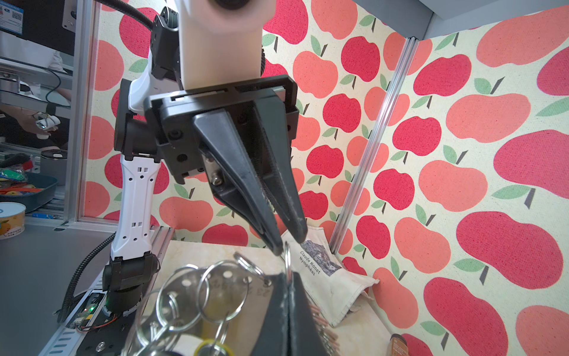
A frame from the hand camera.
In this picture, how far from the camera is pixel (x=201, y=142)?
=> Pixel (x=201, y=142) sits about 119 millimetres away.
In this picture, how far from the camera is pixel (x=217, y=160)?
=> Pixel (x=217, y=160) sits about 112 millimetres away.
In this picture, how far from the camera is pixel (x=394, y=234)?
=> Pixel (x=394, y=234) sits about 742 millimetres away.
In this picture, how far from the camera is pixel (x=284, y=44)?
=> Pixel (x=284, y=44) sits about 697 millimetres away.
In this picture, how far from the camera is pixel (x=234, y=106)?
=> Pixel (x=234, y=106) sits about 126 millimetres away.
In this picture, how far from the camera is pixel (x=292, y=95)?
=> Pixel (x=292, y=95) sits about 156 millimetres away.
